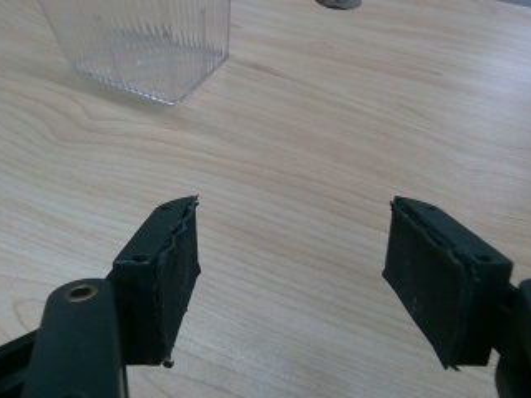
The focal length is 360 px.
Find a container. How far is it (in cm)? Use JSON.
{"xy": [141, 45], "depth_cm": 22.0}
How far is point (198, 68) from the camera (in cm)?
25.3
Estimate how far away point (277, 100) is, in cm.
25.6
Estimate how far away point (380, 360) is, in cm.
14.9
